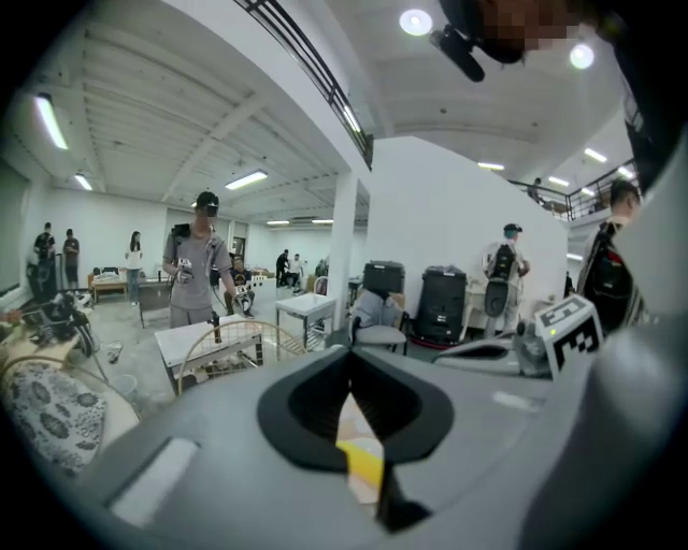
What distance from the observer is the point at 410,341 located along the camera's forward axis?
2.05m

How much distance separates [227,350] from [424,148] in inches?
161.94

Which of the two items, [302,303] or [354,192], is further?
[354,192]

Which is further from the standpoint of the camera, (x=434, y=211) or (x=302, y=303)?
(x=434, y=211)

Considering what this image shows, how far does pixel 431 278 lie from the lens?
195.3 cm

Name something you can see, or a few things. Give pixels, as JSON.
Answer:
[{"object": "corn cob", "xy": [363, 464]}]

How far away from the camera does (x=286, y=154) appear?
2120 millimetres

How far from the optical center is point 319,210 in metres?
5.07

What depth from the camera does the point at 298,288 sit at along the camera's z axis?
238.13 inches

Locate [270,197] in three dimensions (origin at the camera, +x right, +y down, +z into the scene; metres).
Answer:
(-1.807, -1.728, 3.555)

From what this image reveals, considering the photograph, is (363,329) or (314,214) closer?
(363,329)

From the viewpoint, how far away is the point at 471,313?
2210mm

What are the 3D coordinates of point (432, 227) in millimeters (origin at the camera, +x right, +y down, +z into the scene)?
(1543, -714, 2585)

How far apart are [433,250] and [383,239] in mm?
929

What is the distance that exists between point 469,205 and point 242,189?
5.02 meters

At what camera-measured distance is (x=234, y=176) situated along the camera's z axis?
8.969 feet

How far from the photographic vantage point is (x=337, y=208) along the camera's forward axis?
2.28m

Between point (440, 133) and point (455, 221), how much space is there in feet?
16.04
